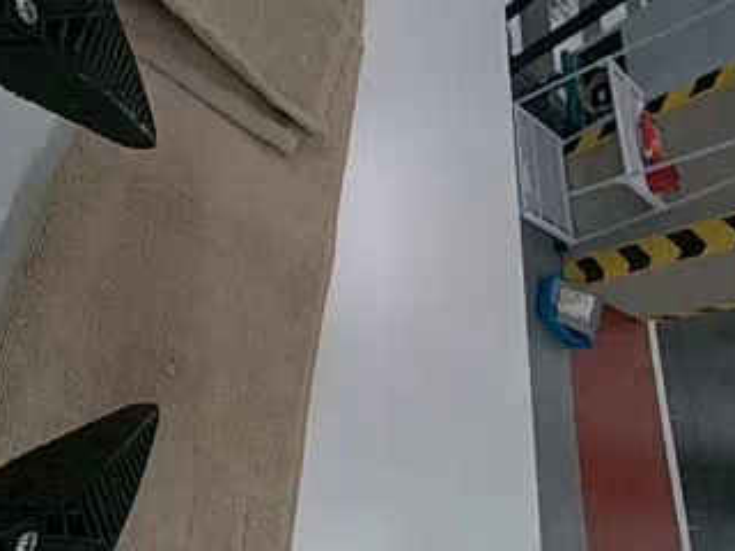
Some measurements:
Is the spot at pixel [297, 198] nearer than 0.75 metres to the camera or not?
yes
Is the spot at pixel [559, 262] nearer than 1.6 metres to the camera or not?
no
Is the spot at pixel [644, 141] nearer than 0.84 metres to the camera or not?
no
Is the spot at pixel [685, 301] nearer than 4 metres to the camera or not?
yes
